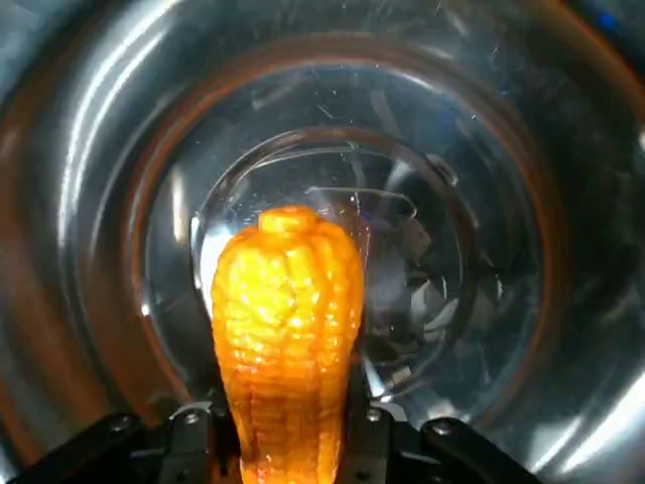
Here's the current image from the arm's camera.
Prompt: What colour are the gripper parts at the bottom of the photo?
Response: The gripper parts are black.

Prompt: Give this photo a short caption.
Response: Toy corn above a shiny round container

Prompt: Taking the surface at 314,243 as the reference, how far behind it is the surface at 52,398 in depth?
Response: 5.1 in.

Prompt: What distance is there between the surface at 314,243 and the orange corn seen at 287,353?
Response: 1.0 in.

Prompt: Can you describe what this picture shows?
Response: A black gripper at the bottom of the view has a glossy yellow-orange ear of corn between its jaws, with a shiny, round, see-through or reflective container behind it.

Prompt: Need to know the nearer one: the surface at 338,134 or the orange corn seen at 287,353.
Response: The orange corn seen at 287,353.

